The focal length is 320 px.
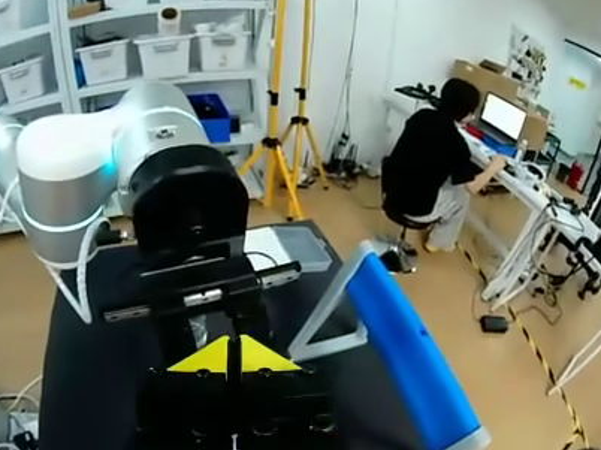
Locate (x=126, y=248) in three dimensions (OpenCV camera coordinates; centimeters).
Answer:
(-43.6, 6.1, 70.8)

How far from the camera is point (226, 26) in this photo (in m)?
1.315

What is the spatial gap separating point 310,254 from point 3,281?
196.5 centimetres

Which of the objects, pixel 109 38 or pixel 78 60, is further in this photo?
pixel 109 38

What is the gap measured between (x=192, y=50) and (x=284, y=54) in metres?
0.809

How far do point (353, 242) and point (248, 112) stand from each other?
121.7cm

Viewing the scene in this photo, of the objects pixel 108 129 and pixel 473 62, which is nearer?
pixel 108 129

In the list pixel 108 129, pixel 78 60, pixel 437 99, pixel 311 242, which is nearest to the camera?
pixel 108 129

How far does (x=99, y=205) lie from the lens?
0.896 feet

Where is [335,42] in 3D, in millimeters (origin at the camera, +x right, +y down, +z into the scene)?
(338, -1421, 2192)

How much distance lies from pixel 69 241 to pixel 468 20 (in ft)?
12.109

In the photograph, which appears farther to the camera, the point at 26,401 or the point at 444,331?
the point at 444,331

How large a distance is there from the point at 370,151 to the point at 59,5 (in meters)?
2.763

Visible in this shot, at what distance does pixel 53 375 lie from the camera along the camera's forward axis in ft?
1.328

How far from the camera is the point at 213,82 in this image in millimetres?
2068

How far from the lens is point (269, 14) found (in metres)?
1.436

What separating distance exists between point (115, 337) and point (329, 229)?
1.773 metres

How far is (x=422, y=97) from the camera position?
6.869ft

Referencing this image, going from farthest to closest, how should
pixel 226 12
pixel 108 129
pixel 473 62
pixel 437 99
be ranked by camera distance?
pixel 473 62 > pixel 437 99 > pixel 226 12 > pixel 108 129

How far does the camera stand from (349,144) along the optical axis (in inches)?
109.20

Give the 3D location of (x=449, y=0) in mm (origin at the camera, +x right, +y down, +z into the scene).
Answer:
(1593, -2126, 2257)

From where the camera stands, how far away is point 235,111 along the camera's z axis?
2.243 m

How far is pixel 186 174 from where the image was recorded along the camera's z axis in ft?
0.486
